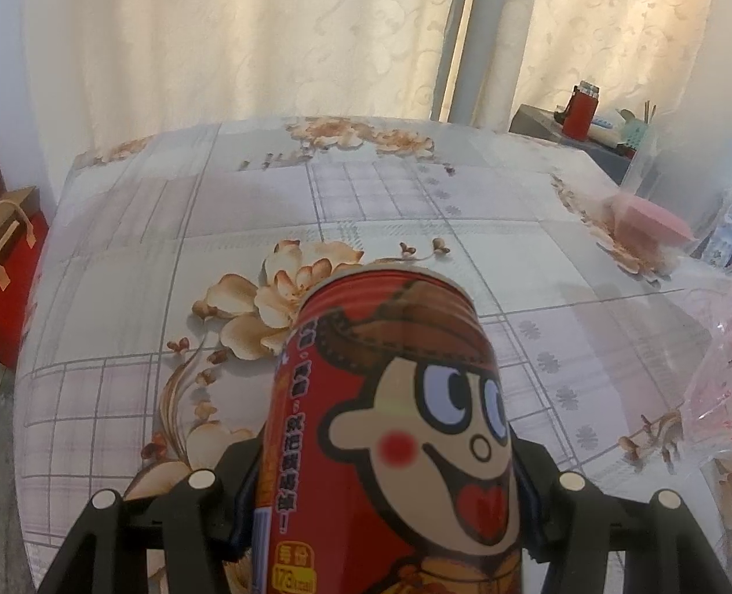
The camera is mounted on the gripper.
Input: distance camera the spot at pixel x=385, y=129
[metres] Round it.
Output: 0.40 metres
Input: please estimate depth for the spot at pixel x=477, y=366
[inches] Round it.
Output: 3 inches
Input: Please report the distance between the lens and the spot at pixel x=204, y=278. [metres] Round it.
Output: 0.20 metres
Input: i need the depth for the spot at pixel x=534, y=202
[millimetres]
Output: 316 millimetres
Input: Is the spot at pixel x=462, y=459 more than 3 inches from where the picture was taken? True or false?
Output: False
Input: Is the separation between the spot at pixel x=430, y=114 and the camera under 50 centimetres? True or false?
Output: False
